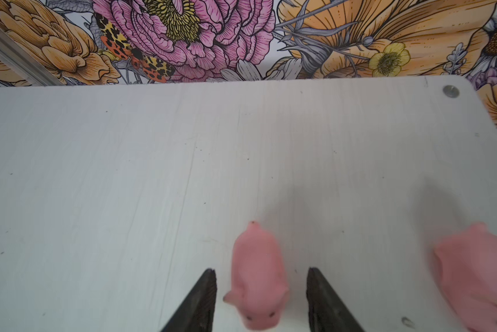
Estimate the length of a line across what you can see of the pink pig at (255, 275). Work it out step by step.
Physical span ≈ 2.9 cm
Edge pixels: (231, 271), (287, 282)
Apparent span = √((287 − 231)² + (282 − 271)²) = 57 px
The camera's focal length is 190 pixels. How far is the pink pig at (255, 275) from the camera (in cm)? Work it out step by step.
Depth = focal length × physical span ÷ apparent span = 190 × 2.9 ÷ 57 = 9.7 cm
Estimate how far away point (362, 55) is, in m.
0.328
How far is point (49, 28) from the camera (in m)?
0.423
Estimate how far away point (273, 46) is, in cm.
34.7
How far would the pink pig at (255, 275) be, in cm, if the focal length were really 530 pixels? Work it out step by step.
Depth = focal length × physical span ÷ apparent span = 530 × 2.9 ÷ 57 = 27.0 cm
